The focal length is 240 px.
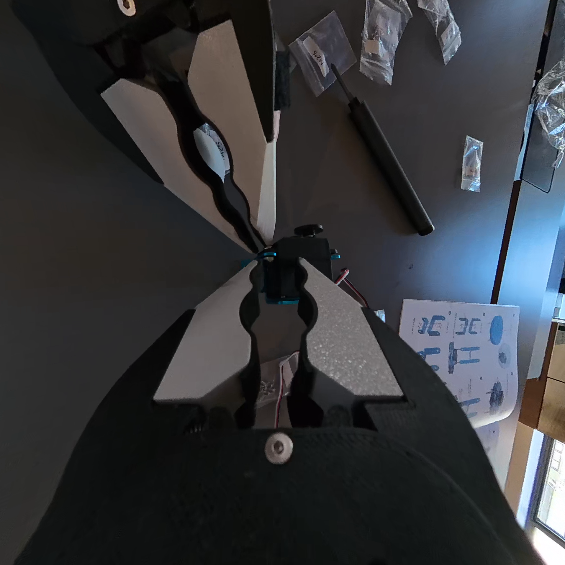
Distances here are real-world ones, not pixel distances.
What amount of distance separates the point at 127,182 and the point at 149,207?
20 mm

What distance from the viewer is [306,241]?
160 mm

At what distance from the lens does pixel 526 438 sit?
2.234 metres

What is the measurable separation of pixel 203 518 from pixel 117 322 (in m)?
0.163

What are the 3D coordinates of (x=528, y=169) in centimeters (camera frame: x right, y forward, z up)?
(37.5, 36.2, 17.2)

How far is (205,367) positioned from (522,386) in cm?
62.4

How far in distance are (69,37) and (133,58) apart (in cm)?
2.0

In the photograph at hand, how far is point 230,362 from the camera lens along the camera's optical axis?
2.88 inches

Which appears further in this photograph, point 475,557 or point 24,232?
point 24,232

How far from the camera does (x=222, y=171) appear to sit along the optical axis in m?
0.167

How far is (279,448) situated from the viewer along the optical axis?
5.3 cm

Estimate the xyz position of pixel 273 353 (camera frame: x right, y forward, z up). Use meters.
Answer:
(-0.008, 0.222, -0.066)

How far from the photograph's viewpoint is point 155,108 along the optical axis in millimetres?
104

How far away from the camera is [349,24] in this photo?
0.212 m

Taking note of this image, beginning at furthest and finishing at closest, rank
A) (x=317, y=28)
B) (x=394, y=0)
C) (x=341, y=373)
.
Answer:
1. (x=394, y=0)
2. (x=317, y=28)
3. (x=341, y=373)

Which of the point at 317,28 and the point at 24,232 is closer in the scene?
the point at 24,232

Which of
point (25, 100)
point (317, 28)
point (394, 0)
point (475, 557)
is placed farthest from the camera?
point (394, 0)

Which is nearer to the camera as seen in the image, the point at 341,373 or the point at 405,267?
the point at 341,373

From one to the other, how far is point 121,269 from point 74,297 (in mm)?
33

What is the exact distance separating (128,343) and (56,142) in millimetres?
134

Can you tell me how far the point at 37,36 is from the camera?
0.091 m

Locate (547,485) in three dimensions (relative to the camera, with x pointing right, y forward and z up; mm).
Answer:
(2732, 2442, -2098)

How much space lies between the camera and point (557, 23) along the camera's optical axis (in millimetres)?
345
